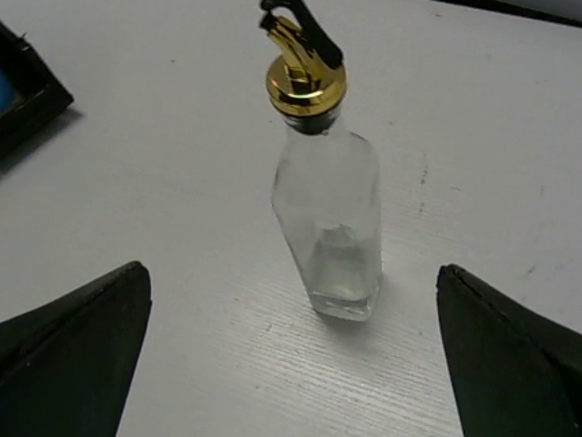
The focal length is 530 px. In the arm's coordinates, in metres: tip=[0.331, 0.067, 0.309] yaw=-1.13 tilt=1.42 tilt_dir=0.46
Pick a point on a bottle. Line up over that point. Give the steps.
Bottle: at (325, 185)
Spot straight below the gripper: (352, 434)
Error right in the image ~ -0.001 m
Error up in the image ~ 0.094 m
Image right, in the arm's axes = (cos(yaw), sin(yaw)) = (cos(-1.13), sin(-1.13)) = (0.427, -0.904)
Image up, in the arm's axes = (-sin(yaw), cos(yaw)) = (0.904, 0.427)
Move = error right * image right + error up * image up = -0.001 * (0.427, -0.904) + 0.094 * (0.904, 0.427) = (0.085, 0.041) m
Goal = tip + move = (0.331, 0.067) + (0.085, 0.041) = (0.416, 0.108) m
Distance to move = sqrt(0.085**2 + 0.041**2) = 0.094 m
Lined up already (within 0.02 m)? 0.094 >= 0.02, so no
